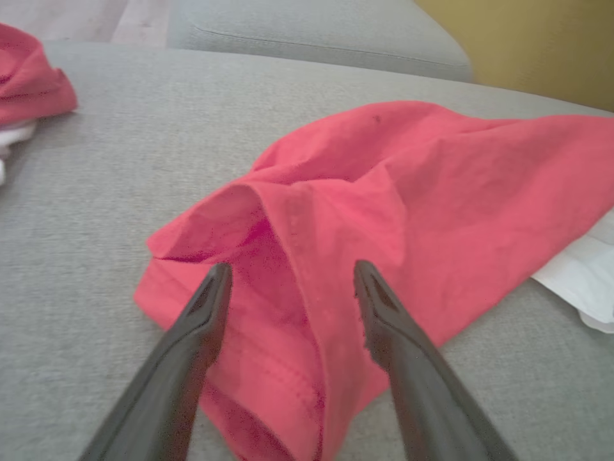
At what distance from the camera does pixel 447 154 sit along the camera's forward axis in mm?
190

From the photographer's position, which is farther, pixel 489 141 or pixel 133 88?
pixel 133 88

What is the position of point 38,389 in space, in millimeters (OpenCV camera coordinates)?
(-104, 62, 110)

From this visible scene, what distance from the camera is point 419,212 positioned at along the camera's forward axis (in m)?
0.18

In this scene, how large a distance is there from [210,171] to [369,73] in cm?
24.7

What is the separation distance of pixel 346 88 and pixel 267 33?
0.835 feet

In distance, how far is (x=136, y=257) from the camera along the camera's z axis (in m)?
0.15

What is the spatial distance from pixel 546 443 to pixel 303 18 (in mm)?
586

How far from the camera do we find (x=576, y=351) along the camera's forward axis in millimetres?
172

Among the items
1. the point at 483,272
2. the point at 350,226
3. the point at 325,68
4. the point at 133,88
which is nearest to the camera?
the point at 350,226

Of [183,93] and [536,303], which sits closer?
[536,303]

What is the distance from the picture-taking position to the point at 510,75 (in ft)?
2.00

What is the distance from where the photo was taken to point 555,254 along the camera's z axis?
0.618ft

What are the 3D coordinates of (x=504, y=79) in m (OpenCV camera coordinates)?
(0.380, -0.290, 0.619)

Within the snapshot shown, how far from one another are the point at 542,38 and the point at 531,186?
526 millimetres

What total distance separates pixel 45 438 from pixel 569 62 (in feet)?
2.66

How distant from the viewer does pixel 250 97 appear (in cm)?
26.4

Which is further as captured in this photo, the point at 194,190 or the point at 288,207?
the point at 194,190

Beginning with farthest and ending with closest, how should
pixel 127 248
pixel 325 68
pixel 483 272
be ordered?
pixel 325 68 > pixel 483 272 > pixel 127 248

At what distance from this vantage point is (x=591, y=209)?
0.20m

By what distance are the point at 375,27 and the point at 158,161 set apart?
513 mm

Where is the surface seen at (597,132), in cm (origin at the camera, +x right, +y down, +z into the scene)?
(21.4, -7.2, 23.4)

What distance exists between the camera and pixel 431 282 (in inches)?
6.46
